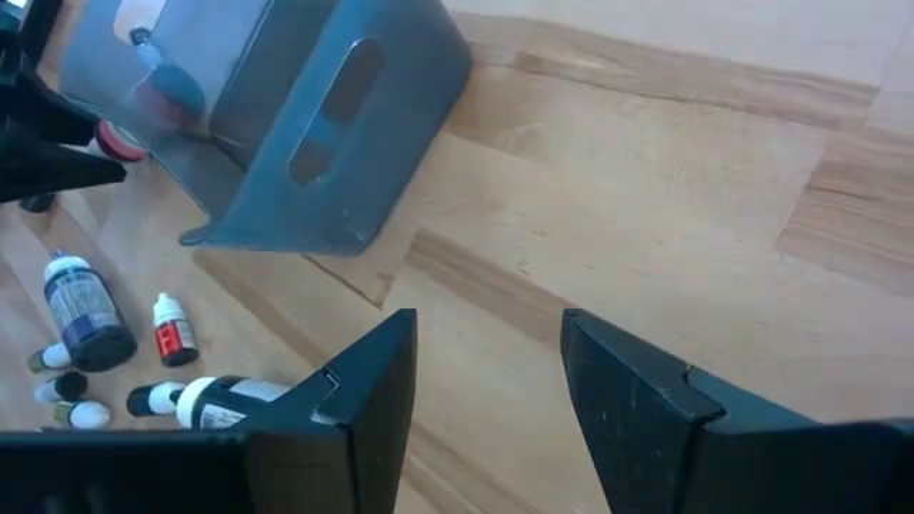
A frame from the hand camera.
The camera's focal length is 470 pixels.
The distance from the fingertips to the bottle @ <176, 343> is 9.3 in.
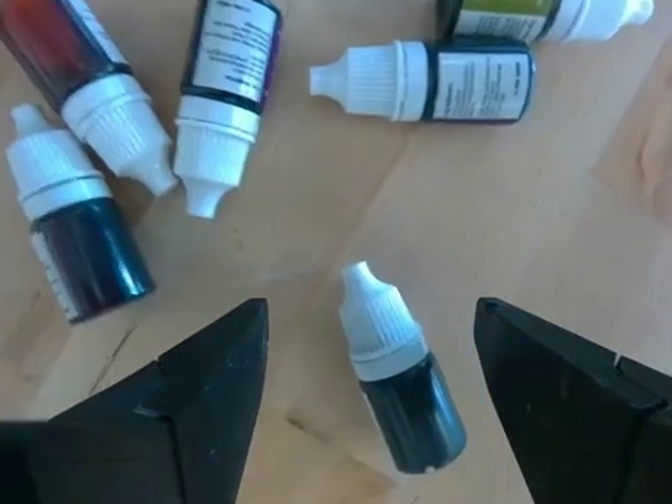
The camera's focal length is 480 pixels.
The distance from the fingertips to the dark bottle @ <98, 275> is 2.5 in.
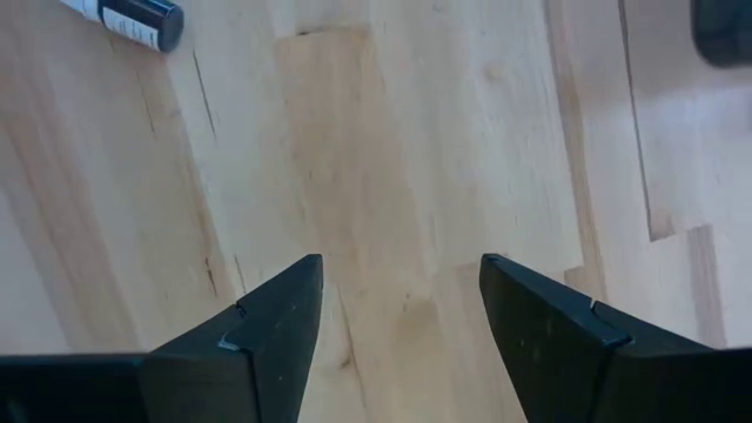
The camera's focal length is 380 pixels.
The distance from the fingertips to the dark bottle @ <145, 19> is 5.3 in.
